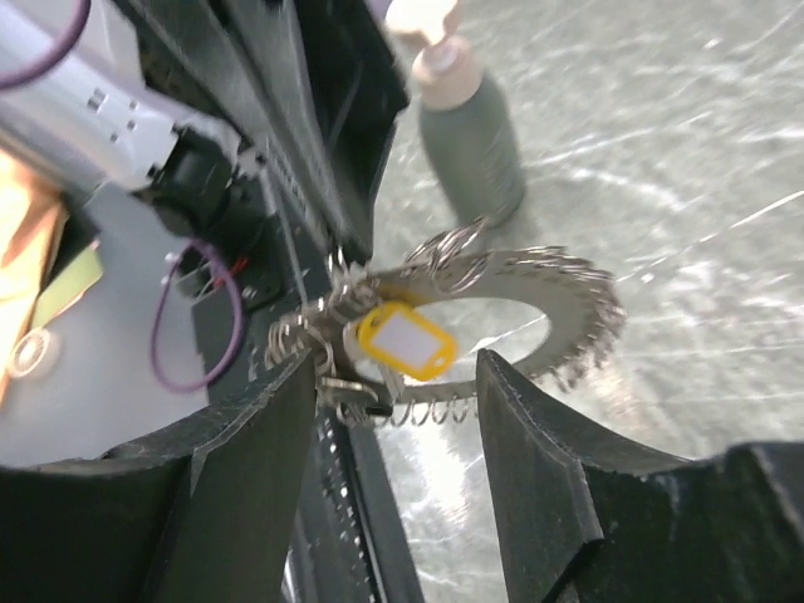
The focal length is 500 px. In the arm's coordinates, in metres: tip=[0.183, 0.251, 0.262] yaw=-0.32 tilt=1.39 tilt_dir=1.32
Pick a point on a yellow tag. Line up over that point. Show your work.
Yellow tag: pixel (395, 333)
Where the gripper would land: (424, 387)
Error right in the image: about -0.003 m
Error up in the image: about 0.013 m
Image right, in the arm's axes = (cos(yaw), sin(yaw)) = (cos(-0.32), sin(-0.32)) = (0.949, -0.315)
Image up, in the arm's axes = (-sin(yaw), cos(yaw)) = (0.315, 0.949)
Move = error right * image right + error up * image up = -0.003 * (0.949, -0.315) + 0.013 * (0.315, 0.949) = (0.001, 0.013) m
Goal = tip + move = (0.183, 0.251) + (0.001, 0.013) = (0.184, 0.264) m
Distance to move = sqrt(0.001^2 + 0.013^2) = 0.013 m
Already lined up (within 0.02 m)? 0.013 < 0.02, so yes
